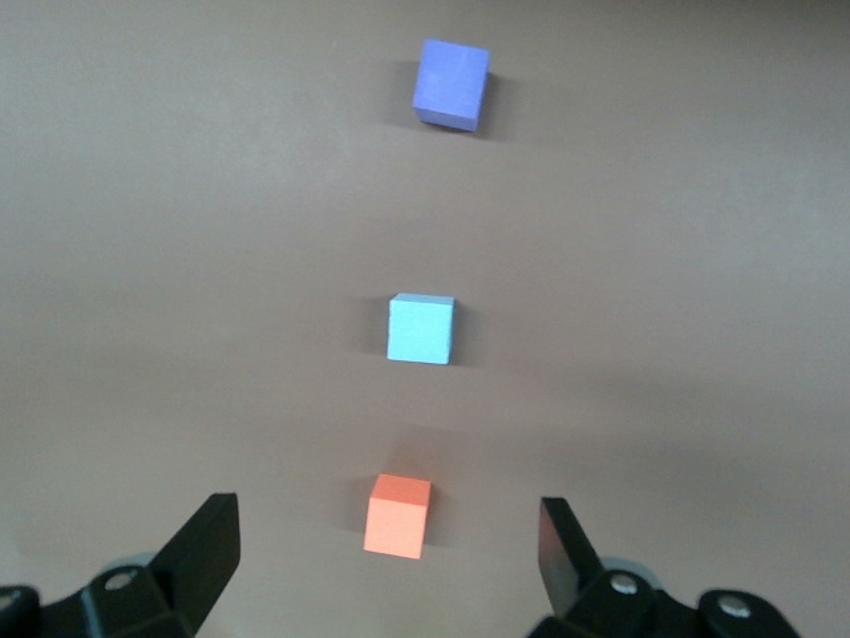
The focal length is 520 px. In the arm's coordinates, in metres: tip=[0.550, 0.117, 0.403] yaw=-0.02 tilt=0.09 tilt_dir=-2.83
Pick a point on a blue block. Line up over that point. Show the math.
Blue block: pixel (453, 69)
Spot straight below the gripper: (444, 332)
Error right in the picture ≈ 0.009 m
Error up in the picture ≈ 0.240 m
Picture right, in the arm's axes = (cos(yaw), sin(yaw)) = (cos(-0.02), sin(-0.02)) = (1.000, -0.020)
Picture up, in the arm's axes = (-sin(yaw), cos(yaw)) = (0.020, 1.000)
Move = error right × picture right + error up × picture up = 0.009 × (1.000, -0.020) + 0.240 × (0.020, 1.000) = (0.014, 0.240) m
Target = tip + move = (0.550, 0.117) + (0.014, 0.240) = (0.564, 0.357) m
Distance to move = √(0.014² + 0.240²) = 0.240 m
Lined up already (within 0.02 m)? 0.240 ≥ 0.02, so no
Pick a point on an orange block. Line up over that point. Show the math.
Orange block: pixel (396, 515)
Spot straight below the gripper: (444, 332)
Error right in the picture ≈ -0.053 m
Error up in the picture ≈ -0.202 m
Picture right, in the arm's axes = (cos(yaw), sin(yaw)) = (cos(-0.02), sin(-0.02)) = (1.000, -0.020)
Picture up, in the arm's axes = (-sin(yaw), cos(yaw)) = (0.020, 1.000)
Move = error right × picture right + error up × picture up = -0.053 × (1.000, -0.020) + (-0.202) × (0.020, 1.000) = (-0.057, -0.201) m
Target = tip + move = (0.550, 0.117) + (-0.057, -0.201) = (0.493, -0.084) m
Distance to move = √((-0.057)² + (-0.201)²) = 0.209 m
Lined up already (within 0.02 m)? 0.209 ≥ 0.02, so no
